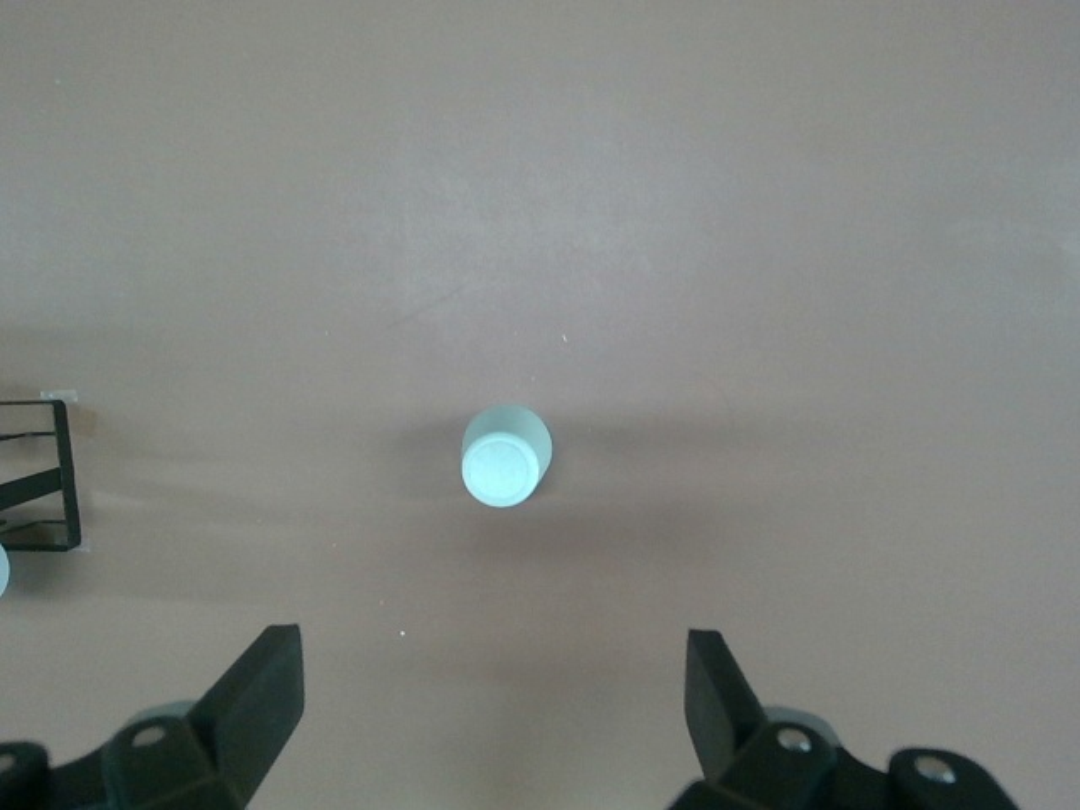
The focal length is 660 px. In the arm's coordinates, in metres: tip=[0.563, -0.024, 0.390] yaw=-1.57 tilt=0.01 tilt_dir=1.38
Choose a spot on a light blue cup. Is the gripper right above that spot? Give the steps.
Light blue cup: pixel (508, 439)
Going straight down, the gripper lands at: (531, 436)
Gap right in the picture ≈ -0.016 m
Gap up in the picture ≈ 0.001 m
Picture right, in the arm's axes = (cos(yaw), sin(yaw)) = (cos(-1.57), sin(-1.57)) = (0.001, -1.000)
Picture up, in the arm's axes = (-sin(yaw), cos(yaw)) = (1.000, 0.001)
Move = gap right × picture right + gap up × picture up = -0.016 × (0.001, -1.000) + 0.001 × (1.000, 0.001) = (0.001, 0.016) m
Goal = tip + move = (0.563, -0.024) + (0.001, 0.016) = (0.564, -0.008) m
Length of the move = √(0.001² + 0.016²) = 0.016 m
Lined up (within 0.02 m)? 0.016 < 0.02, so yes
